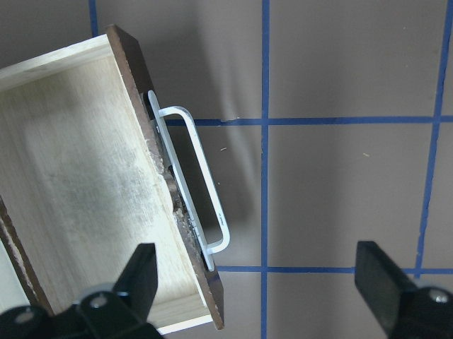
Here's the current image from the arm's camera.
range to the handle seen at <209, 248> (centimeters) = 36
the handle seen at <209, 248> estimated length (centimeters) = 16
